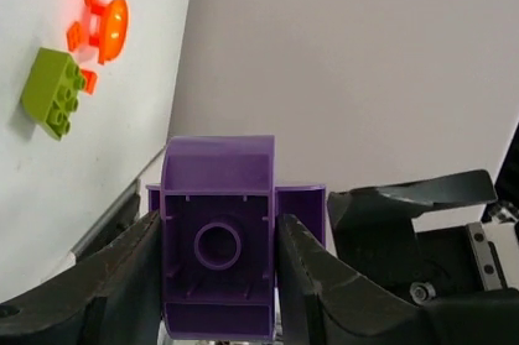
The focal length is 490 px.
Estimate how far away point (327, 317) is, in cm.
7.0
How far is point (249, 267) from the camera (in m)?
0.139
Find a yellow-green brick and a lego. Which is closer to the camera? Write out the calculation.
Yellow-green brick: at (53, 92), depth ≈ 28.6 cm
Lego: at (217, 242), depth ≈ 14.2 cm
Depths: 14.2 < 28.6
Closer to the camera: lego
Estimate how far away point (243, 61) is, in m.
0.759
